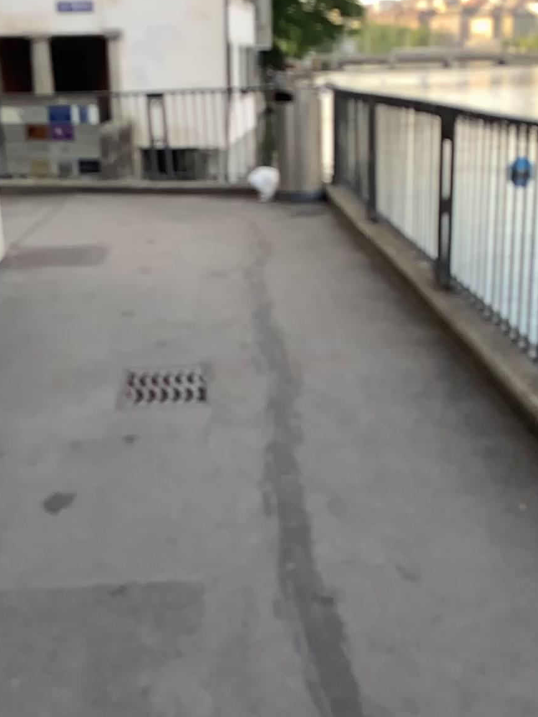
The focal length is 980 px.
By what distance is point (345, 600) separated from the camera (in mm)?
2619

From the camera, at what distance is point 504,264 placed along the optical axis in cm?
432

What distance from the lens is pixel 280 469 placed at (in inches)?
136

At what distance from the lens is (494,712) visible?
2.17m

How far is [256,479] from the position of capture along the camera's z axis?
3391mm

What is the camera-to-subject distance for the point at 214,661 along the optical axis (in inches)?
93.9

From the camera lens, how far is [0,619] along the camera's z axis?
8.45 ft

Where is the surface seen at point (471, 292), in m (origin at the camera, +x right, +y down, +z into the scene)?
(1.00, -0.33, 4.88)

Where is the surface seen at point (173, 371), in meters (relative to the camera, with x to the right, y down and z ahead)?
(-0.45, 0.06, 4.62)

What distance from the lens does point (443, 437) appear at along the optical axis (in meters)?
3.71

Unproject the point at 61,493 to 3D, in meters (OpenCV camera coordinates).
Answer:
(-0.70, 0.45, 3.33)

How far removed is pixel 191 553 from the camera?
114 inches
